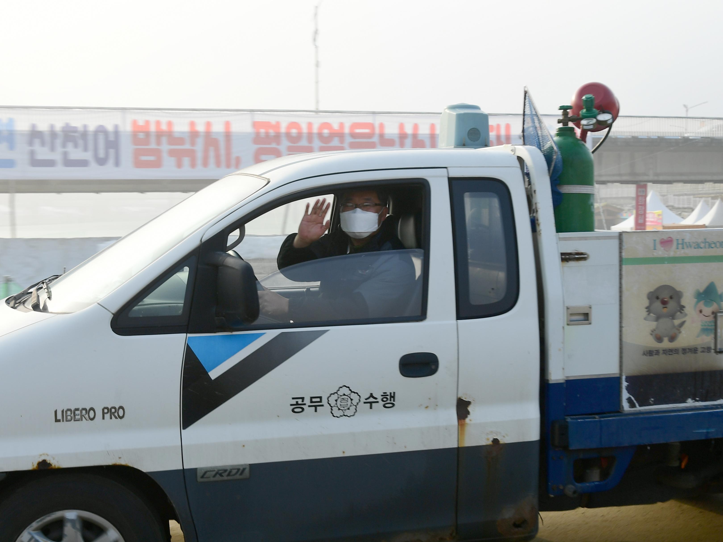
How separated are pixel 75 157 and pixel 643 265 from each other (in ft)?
57.1

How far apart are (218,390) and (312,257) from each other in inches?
29.8

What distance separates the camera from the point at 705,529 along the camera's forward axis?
4093 millimetres

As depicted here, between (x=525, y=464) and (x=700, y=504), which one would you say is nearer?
(x=525, y=464)

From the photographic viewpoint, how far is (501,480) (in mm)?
3004

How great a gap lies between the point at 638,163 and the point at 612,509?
1225 inches

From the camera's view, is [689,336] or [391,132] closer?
[689,336]

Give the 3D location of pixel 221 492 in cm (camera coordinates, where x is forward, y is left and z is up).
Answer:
(278, 57, -90)

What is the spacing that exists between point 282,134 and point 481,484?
17279mm

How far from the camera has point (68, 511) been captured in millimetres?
2663

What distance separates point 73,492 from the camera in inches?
105

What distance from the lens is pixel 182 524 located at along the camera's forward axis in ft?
9.08

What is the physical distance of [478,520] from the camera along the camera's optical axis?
300 centimetres

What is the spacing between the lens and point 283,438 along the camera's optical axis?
111 inches

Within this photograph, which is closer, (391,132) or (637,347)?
(637,347)

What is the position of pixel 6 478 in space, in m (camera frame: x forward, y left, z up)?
(2.68, 1.38, -0.80)

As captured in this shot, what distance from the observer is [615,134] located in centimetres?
2797

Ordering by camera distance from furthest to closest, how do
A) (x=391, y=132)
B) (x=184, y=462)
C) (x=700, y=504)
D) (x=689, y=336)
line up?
(x=391, y=132) > (x=700, y=504) > (x=689, y=336) > (x=184, y=462)

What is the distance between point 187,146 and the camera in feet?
62.5

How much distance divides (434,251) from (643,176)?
33427mm

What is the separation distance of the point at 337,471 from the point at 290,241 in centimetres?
121

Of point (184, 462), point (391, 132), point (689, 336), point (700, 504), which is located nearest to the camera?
point (184, 462)

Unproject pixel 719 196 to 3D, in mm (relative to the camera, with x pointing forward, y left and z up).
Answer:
(52038, -27484, 5760)
